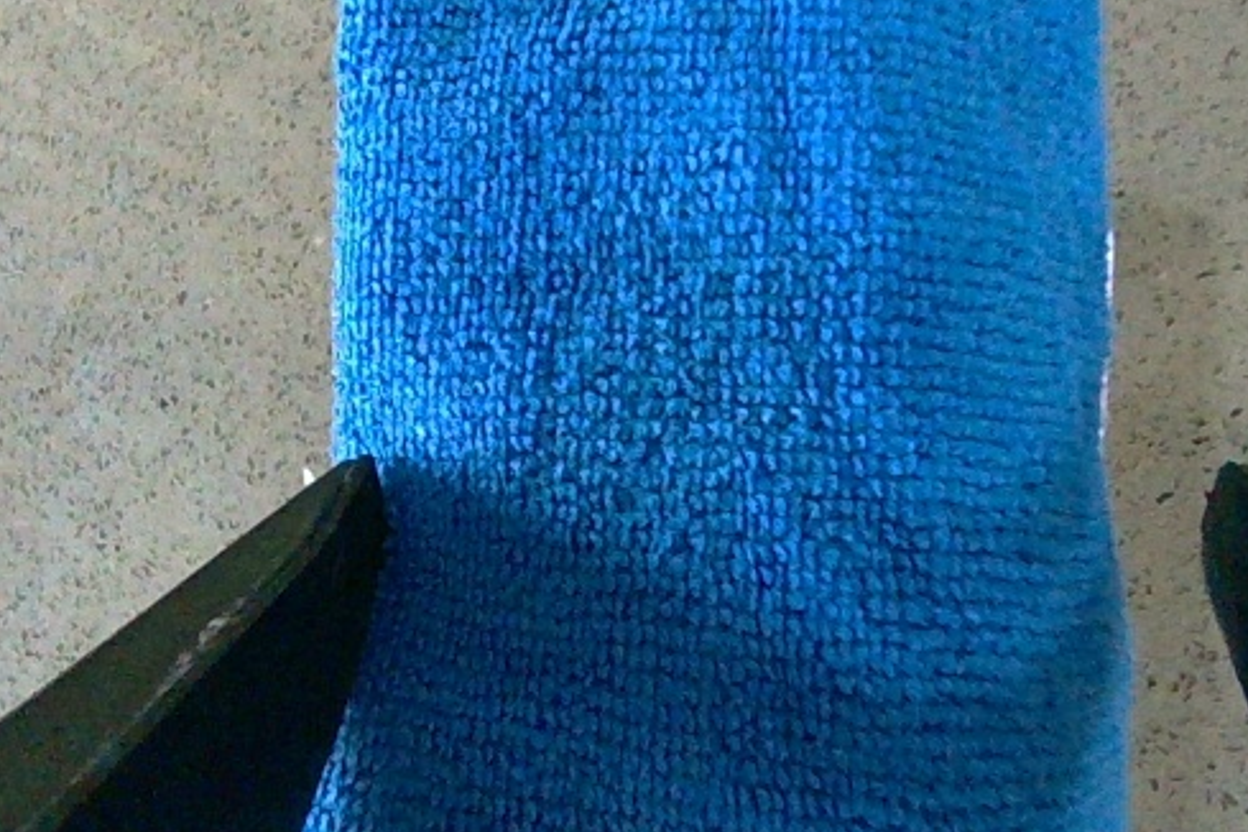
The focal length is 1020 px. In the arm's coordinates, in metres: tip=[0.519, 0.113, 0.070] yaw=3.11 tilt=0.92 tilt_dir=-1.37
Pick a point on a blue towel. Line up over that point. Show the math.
Blue towel: pixel (715, 297)
Where the gripper would land: (777, 502)
Offset right in the image ≈ -0.003 m
Offset up in the image ≈ 0.016 m
Image right, in the arm's axes = (cos(yaw), sin(yaw)) = (cos(3.11), sin(3.11)) = (-1.000, 0.032)
Image up, in the arm's axes = (-sin(yaw), cos(yaw)) = (-0.032, -1.000)
Move = offset right * image right + offset up * image up = -0.003 * (-1.000, 0.032) + 0.016 * (-0.032, -1.000) = (0.002, -0.016) m
Target = tip + move = (0.519, 0.113) + (0.002, -0.016) = (0.521, 0.097) m
Length of the move = sqrt(0.002^2 + (-0.016)^2) = 0.016 m
Lined up to begin with (within 0.02 m)? 0.016 < 0.02, so yes
